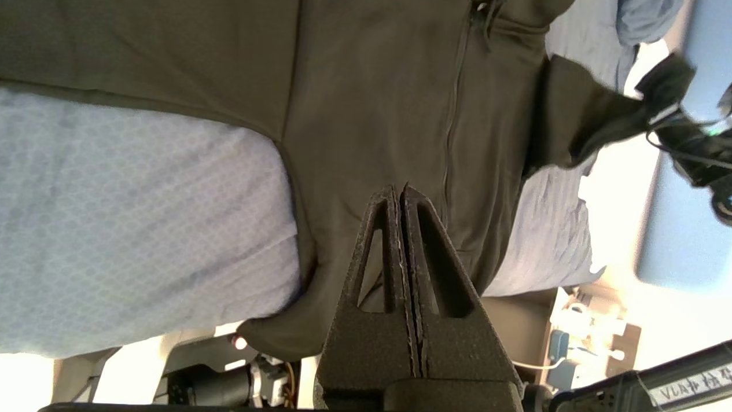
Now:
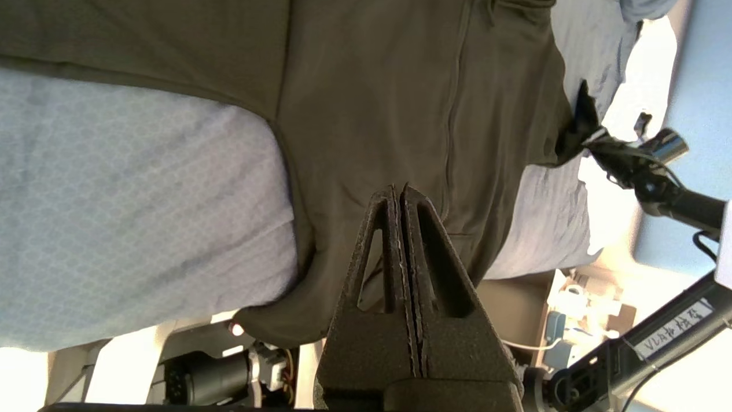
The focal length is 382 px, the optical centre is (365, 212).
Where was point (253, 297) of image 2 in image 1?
[256, 308]
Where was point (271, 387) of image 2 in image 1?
[272, 402]
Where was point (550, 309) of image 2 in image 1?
[553, 328]
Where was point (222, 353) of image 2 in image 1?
[224, 367]
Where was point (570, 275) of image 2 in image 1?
[573, 293]
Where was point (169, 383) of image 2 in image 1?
[171, 396]
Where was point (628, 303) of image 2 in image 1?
[632, 322]
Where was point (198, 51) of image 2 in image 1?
[211, 79]
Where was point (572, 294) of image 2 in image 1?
[575, 312]
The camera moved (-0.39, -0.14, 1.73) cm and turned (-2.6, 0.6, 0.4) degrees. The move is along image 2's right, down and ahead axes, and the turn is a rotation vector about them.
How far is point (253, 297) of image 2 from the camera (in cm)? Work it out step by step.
In image 1: (256, 308)
Lens distortion: small
Without the rotation = (256, 308) rotated by (2.6, -0.6, -0.4) degrees = (253, 291)
Shift in y = 291 − 297 = -6 px, too small to triangulate
Depth by eye ≈ 37.0 cm
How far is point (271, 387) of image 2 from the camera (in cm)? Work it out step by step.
In image 1: (272, 402)
Lens distortion: small
Without the rotation = (272, 402) rotated by (2.6, -0.6, -0.4) degrees = (271, 382)
Shift in y = 382 − 387 = -5 px, too small to triangulate
Depth by eye ≈ 86.6 cm
